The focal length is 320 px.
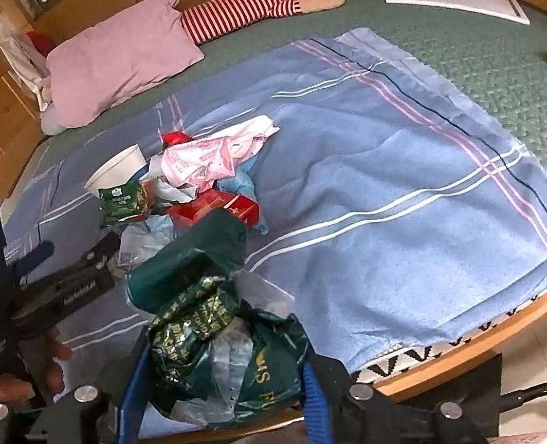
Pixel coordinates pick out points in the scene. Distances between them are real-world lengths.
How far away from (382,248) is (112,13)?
4.811ft

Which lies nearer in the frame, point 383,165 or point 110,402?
point 110,402

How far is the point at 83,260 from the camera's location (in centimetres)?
20.3

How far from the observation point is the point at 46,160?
0.774m

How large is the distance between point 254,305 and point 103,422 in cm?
6.3

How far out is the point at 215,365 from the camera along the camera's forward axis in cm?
9.3

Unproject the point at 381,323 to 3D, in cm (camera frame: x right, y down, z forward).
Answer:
(8.8, 7.7, 23.2)

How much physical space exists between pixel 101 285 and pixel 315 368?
0.166 m

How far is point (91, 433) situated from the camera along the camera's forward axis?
0.054 meters

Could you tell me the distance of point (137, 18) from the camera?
838mm

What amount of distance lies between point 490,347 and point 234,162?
0.327 meters

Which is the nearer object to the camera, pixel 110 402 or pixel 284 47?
pixel 110 402

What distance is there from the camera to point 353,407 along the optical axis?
2.79 inches

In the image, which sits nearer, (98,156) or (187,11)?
(98,156)

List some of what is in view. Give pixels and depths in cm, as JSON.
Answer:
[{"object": "wrappers", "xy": [189, 330], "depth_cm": 9.7}, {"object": "green bag", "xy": [220, 324], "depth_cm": 9.7}]

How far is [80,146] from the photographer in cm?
71.1

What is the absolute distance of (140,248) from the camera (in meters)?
0.327

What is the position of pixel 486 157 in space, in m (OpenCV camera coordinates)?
(0.254, -0.081, 0.308)
